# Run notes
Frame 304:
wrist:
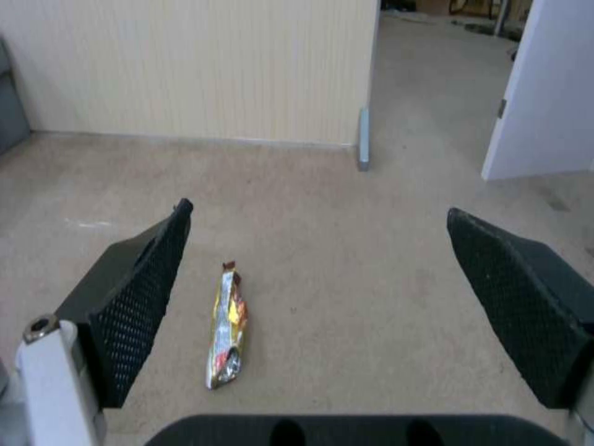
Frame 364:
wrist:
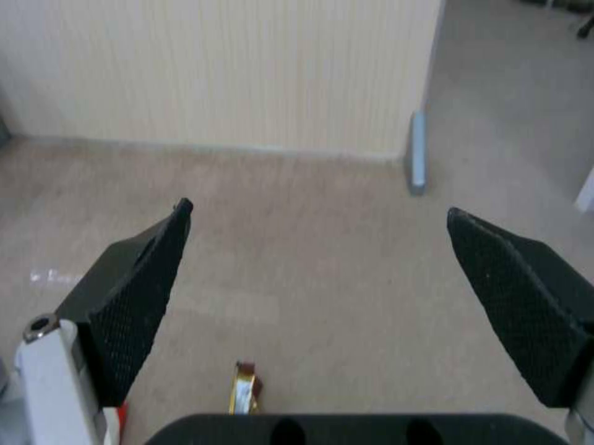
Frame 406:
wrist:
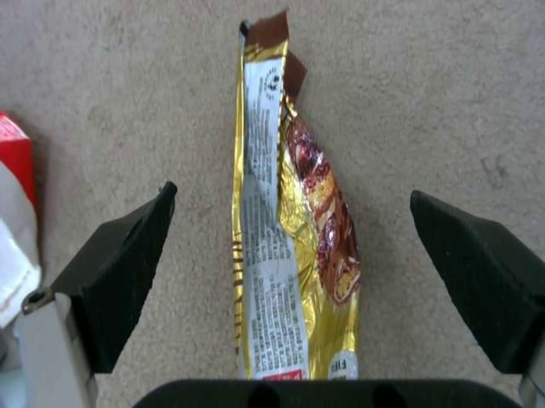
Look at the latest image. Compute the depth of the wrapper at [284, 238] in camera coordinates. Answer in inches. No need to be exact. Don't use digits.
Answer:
Six inches
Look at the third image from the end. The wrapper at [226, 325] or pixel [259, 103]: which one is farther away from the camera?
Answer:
Pixel [259, 103]
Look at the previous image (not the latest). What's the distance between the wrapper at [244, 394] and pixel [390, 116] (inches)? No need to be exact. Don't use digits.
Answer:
Twenty-six inches
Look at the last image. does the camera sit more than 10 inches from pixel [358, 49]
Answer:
Nope
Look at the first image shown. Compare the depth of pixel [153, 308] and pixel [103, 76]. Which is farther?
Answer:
Pixel [103, 76]
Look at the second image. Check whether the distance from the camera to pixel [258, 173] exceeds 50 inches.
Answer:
Nope
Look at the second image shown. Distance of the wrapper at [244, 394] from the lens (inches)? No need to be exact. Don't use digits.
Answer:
Sixteen inches
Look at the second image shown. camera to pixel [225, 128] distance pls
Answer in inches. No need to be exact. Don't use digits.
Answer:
Thirty-five inches
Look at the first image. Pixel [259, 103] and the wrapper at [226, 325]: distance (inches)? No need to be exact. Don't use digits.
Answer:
Twenty-seven inches
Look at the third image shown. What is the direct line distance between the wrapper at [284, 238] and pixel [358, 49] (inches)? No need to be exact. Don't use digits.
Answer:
Four inches
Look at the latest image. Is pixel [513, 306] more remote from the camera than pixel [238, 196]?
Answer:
Nope
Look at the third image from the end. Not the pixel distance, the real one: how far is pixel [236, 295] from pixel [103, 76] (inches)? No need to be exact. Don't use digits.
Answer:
Thirty-four inches
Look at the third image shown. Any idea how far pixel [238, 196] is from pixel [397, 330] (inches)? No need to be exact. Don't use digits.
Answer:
Four inches
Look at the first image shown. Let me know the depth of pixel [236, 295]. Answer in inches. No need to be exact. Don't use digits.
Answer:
Twenty-four inches
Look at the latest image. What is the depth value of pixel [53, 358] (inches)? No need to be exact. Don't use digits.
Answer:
Two inches
